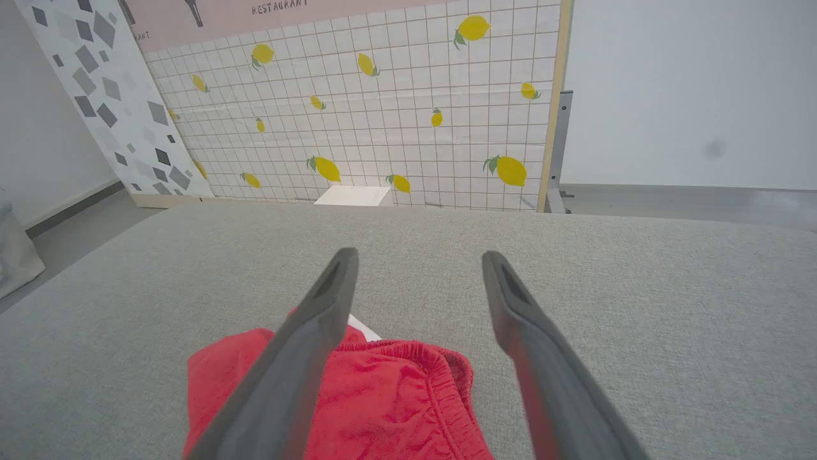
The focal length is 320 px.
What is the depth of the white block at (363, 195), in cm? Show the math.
Actual size ≈ 23.0 cm
Endpoints: (323, 194), (392, 197)
Size in pixels = sqrt((392 - 323)^2 + (197 - 194)^2) = 69 px
Depth = focal length * actual size / size in pixels = 320 * 23.0 / 69 = 106.7 cm
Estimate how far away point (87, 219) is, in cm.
150.9
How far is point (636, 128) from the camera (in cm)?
90.6
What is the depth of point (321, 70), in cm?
87.1
